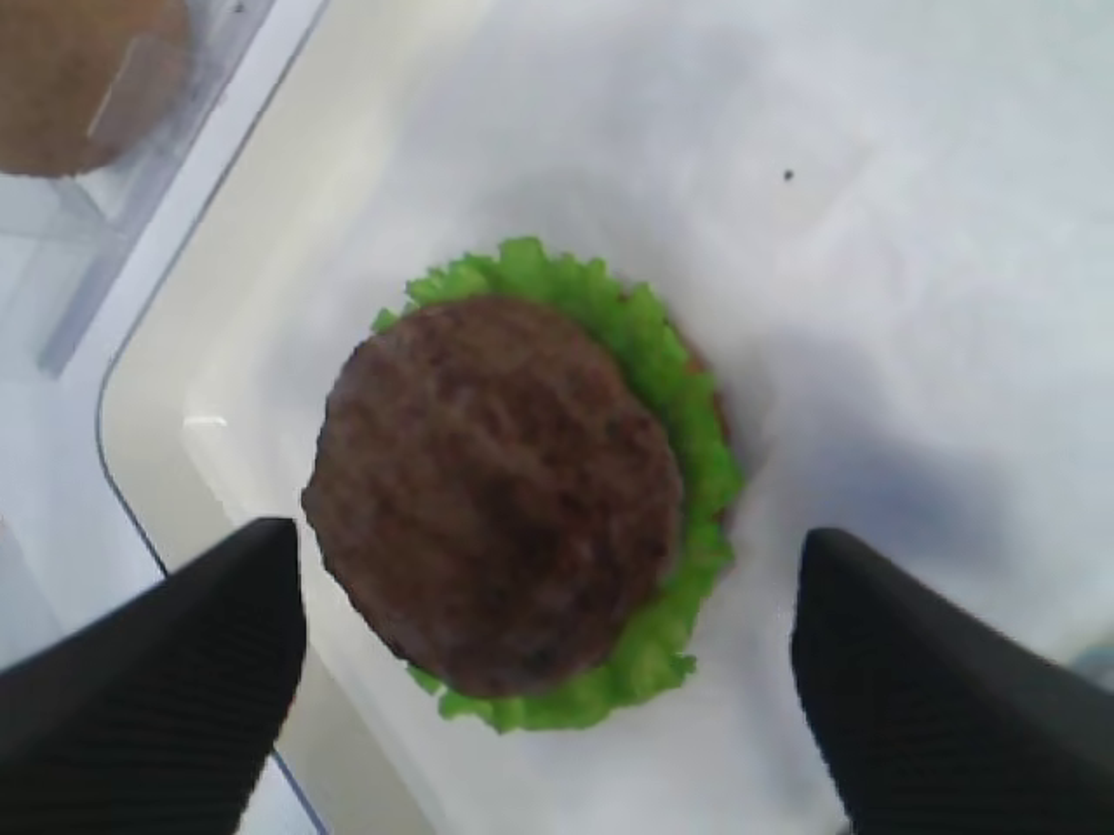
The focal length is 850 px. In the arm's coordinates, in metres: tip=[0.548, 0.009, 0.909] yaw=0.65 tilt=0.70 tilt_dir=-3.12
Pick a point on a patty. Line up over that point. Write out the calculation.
Patty: pixel (496, 489)
Where the gripper would land: (769, 507)
Offset right in the image ≈ -0.040 m
Offset up in the image ≈ 0.005 m
Image right, in the arm's axes = (cos(yaw), sin(yaw)) = (cos(0.65), sin(0.65)) = (0.796, 0.605)
Image up, in the arm's axes = (-sin(yaw), cos(yaw)) = (-0.605, 0.796)
Move = offset right × image right + offset up × image up = -0.040 × (0.796, 0.605) + 0.005 × (-0.605, 0.796) = (-0.035, -0.020) m
Goal = tip + move = (0.548, 0.009) + (-0.035, -0.020) = (0.513, -0.011) m
Length of the move = √((-0.035)² + (-0.020)²) = 0.040 m
Lined up before moving (within 0.02 m)? 0.040 ≥ 0.02, so no
